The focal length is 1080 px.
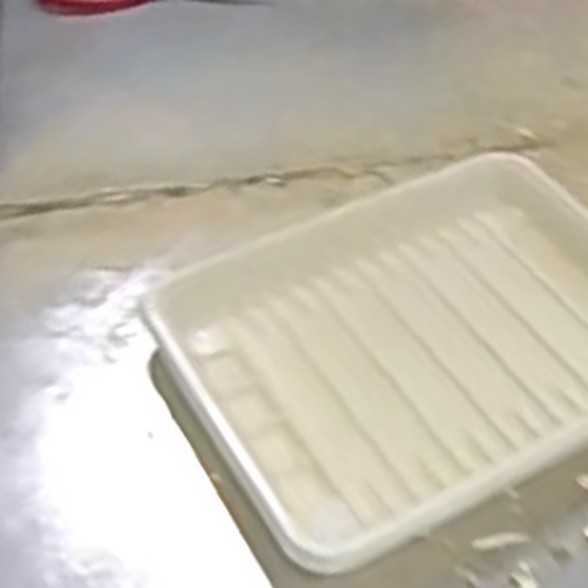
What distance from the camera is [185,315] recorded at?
0.592 metres

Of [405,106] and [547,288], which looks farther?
[405,106]

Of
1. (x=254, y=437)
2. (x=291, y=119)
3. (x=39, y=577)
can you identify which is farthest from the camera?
(x=291, y=119)

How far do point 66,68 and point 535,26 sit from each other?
354 mm

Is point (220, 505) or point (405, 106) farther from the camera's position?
point (405, 106)

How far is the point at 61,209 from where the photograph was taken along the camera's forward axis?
69.1cm

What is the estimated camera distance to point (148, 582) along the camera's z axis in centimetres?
50.6

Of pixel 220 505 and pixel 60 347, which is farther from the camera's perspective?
pixel 60 347

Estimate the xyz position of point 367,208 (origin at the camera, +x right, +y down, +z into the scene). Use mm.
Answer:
(43, -51, 638)

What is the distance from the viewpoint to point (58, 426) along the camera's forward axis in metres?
0.575

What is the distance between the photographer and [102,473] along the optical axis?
1.821ft

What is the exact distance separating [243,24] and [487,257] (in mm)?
320

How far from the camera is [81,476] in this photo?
55.3 centimetres

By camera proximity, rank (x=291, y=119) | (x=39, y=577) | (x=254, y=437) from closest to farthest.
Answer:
1. (x=39, y=577)
2. (x=254, y=437)
3. (x=291, y=119)

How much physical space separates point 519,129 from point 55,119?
315 mm

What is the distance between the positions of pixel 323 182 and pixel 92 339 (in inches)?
7.26

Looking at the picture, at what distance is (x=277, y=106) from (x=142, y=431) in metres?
0.276

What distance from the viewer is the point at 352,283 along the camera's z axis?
2.048ft

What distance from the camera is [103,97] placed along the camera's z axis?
0.759 metres

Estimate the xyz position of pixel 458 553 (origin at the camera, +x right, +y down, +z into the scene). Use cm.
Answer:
(7.7, 12.1, 50.7)

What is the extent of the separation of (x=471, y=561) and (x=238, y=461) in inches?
4.68

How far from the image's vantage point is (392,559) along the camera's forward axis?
505mm

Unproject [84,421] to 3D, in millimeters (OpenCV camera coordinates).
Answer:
(-108, 65, 579)
